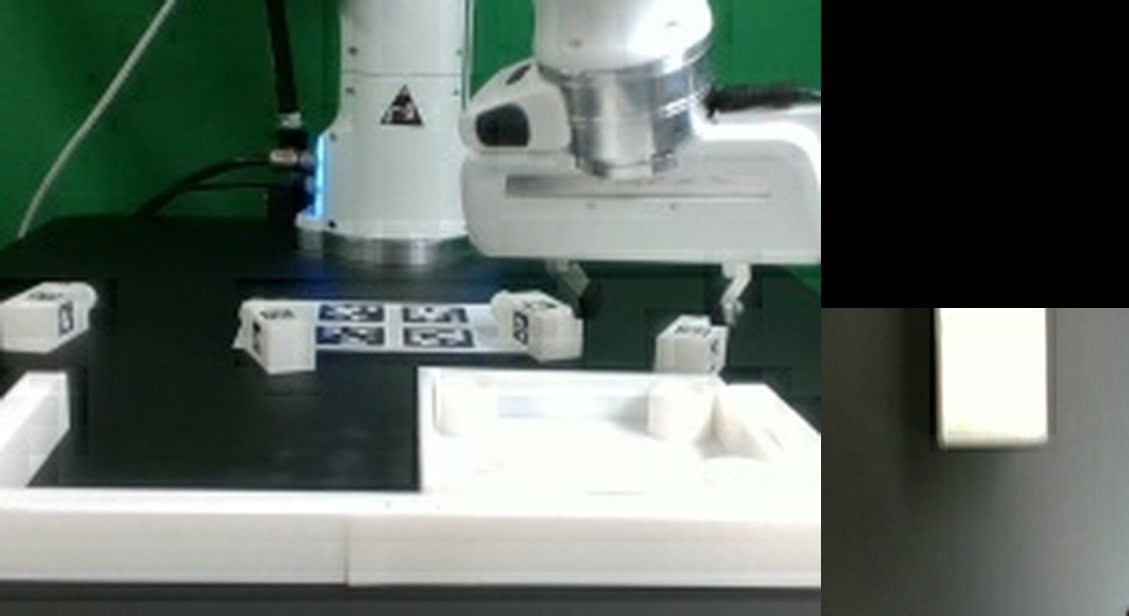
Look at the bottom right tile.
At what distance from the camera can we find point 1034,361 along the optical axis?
10.3cm

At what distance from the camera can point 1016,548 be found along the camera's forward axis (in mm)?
133

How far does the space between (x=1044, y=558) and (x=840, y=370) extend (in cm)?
8.3

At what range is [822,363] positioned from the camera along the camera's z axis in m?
0.123

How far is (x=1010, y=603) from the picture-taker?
0.435ft

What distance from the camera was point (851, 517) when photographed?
0.124m

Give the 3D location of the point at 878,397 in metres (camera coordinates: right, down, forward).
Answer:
(-0.034, -0.013, 0.126)

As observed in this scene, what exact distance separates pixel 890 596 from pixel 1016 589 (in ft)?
0.151

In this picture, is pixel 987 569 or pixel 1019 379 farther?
pixel 987 569

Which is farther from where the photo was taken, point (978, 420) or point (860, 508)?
point (860, 508)

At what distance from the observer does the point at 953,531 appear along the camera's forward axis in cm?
13.0

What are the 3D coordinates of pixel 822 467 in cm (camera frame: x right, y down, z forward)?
(-5.4, 0.1, 12.3)

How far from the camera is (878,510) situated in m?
0.126

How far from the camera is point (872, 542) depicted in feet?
0.411

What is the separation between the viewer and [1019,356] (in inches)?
4.04

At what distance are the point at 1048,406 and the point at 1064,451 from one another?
1.1 centimetres

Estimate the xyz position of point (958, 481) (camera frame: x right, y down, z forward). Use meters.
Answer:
(-0.006, 0.004, 0.130)

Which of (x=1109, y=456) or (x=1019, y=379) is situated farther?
(x=1109, y=456)

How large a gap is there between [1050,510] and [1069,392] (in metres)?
0.026

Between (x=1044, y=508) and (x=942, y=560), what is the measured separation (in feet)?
0.128

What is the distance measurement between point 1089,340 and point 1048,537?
0.145 feet
